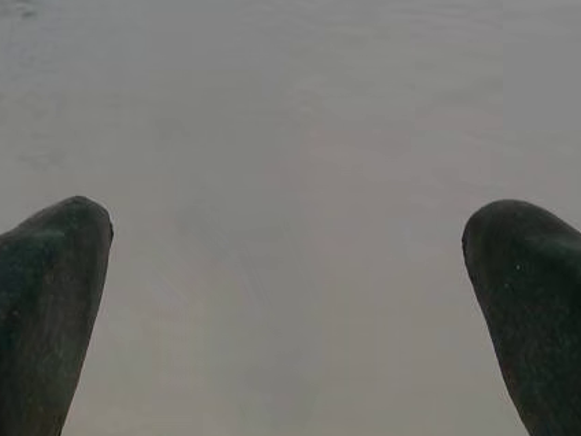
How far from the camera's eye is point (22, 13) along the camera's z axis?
27.7 cm

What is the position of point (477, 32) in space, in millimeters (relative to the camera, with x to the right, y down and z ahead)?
(89, -89, 268)

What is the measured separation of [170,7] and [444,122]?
0.518 feet

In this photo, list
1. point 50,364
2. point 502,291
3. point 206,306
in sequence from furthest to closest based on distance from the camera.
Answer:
point 206,306 > point 502,291 > point 50,364

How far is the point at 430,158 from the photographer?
1.069 feet

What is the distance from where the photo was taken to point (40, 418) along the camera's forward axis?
0.07 metres

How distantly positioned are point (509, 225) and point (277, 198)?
27.2cm

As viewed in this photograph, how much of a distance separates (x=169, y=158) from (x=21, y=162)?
10.7 cm

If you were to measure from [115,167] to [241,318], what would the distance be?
17.7cm

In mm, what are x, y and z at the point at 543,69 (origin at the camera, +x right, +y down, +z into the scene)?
(123, -73, 279)

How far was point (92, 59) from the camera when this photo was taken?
11.63 inches

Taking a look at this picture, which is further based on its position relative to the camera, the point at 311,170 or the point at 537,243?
the point at 311,170

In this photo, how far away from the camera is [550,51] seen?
272mm

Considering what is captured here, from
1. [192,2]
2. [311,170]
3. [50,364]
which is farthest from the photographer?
[311,170]

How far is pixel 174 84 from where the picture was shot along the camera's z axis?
30.2 centimetres

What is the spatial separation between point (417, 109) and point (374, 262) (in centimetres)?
13.0

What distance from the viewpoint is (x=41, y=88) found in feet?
1.03

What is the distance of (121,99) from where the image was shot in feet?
1.03

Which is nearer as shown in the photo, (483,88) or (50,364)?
(50,364)

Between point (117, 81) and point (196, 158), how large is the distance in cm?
6.8

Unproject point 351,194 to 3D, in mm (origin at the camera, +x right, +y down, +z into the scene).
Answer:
(37, -15, 351)

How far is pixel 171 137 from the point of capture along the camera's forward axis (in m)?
0.33
